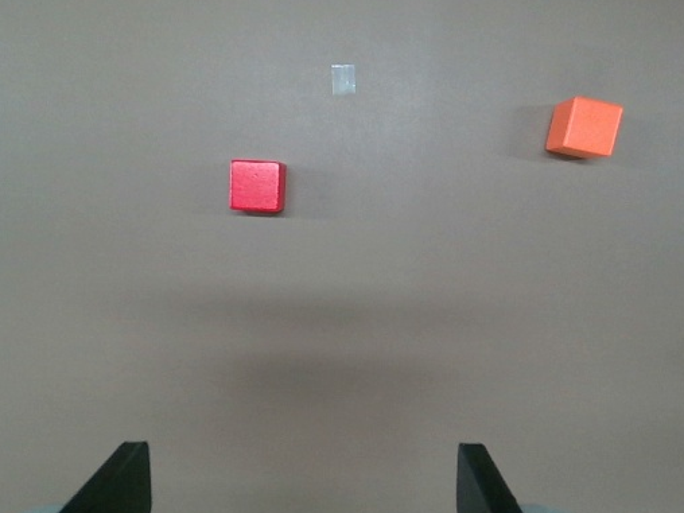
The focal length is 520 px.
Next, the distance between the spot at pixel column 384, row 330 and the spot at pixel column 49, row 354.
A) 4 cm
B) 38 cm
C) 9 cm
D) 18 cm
B) 38 cm
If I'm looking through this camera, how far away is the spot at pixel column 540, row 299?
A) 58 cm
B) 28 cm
A) 58 cm
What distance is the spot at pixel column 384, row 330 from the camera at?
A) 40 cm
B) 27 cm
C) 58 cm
C) 58 cm
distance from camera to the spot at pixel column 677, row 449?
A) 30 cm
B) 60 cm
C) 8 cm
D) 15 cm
B) 60 cm
